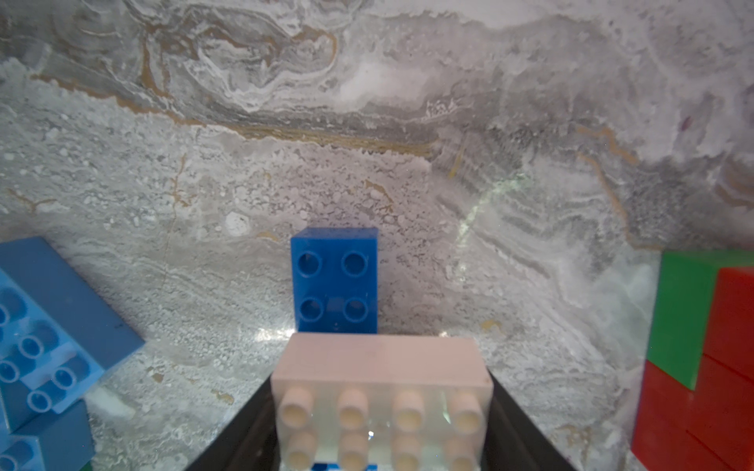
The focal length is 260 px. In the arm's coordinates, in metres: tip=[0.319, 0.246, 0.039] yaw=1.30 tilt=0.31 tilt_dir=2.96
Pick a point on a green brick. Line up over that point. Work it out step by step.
Green brick: pixel (687, 269)
Spot straight below the gripper: (379, 381)
Offset right in the picture ≈ 0.121 m
Offset up in the picture ≈ 0.036 m
Picture right, in the arm's axes = (cos(yaw), sin(yaw)) = (cos(1.30), sin(1.30)) = (0.267, 0.964)
Picture up, in the arm's axes = (-sin(yaw), cos(yaw)) = (-0.964, 0.267)
Move = offset right × picture right + offset up × picture up = 0.121 × (0.267, 0.964) + 0.036 × (-0.964, 0.267) = (-0.002, 0.126) m
New position = tip + move = (0.319, 0.246) + (-0.002, 0.126) = (0.317, 0.372) m
Length of the move = √((-0.002)² + 0.126²) = 0.126 m
Already lined up (within 0.02 m)? 0.126 ≥ 0.02, so no
